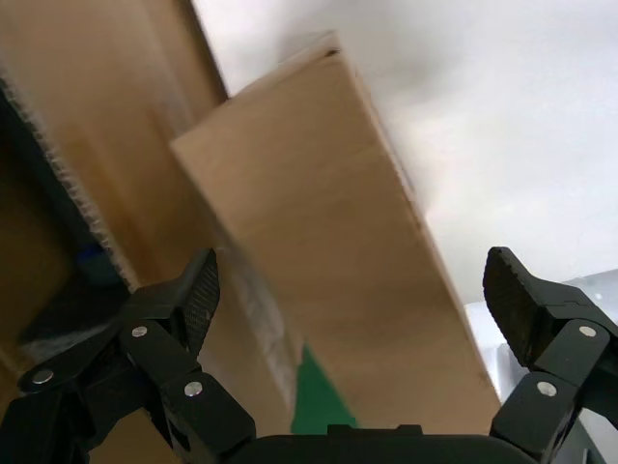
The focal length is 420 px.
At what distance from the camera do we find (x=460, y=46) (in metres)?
0.317

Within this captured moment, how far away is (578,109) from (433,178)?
0.127 m

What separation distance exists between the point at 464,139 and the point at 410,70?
7.6 centimetres

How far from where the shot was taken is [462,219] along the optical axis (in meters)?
0.397

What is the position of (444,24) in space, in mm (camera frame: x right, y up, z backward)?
(101, 154, -310)

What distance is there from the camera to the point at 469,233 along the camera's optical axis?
40.4 centimetres

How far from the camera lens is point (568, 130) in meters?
0.346

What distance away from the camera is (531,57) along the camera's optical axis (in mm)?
319

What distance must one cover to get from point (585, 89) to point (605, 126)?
4.0 centimetres

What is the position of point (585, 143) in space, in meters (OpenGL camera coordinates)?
(0.236, 0.075, -0.351)

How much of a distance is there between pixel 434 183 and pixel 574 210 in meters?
0.135

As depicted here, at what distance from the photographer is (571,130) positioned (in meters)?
0.345

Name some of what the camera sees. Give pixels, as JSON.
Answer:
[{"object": "small box", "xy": [323, 194]}]

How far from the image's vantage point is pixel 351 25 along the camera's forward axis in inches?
12.28

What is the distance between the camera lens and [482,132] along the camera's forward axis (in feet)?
1.151
